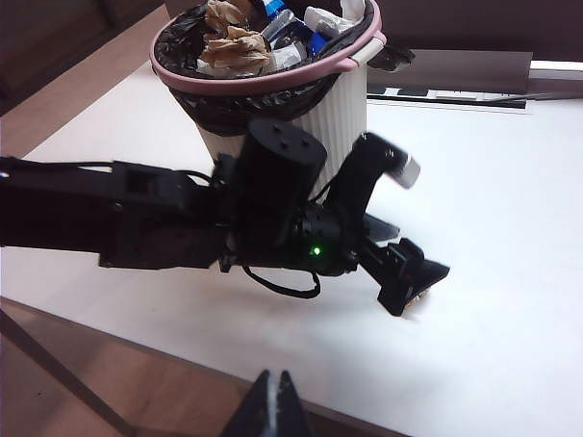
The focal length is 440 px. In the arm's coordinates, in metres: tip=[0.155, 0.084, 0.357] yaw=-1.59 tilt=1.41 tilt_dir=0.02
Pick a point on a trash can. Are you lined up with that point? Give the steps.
Trash can: pixel (328, 86)
Where the gripper would land if lowered vertically: below the picture
Error right in the picture ~ -0.003 m
Error up in the picture ~ 0.332 m
Picture right, in the arm's axes = (cos(yaw), sin(yaw)) = (cos(-1.59), sin(-1.59)) = (-0.019, -1.000)
Picture up, in the arm's axes = (-sin(yaw), cos(yaw)) = (1.000, -0.019)
Move = error right * picture right + error up * picture up = -0.003 * (-0.019, -1.000) + 0.332 * (1.000, -0.019) = (0.332, -0.003) m
New position = tip + move = (0.155, 0.084) + (0.332, -0.003) = (0.487, 0.081) m
Distance to move = sqrt(0.332**2 + (-0.003)**2) = 0.332 m
Lined up (within 0.02 m)? 0.332 >= 0.02, so no
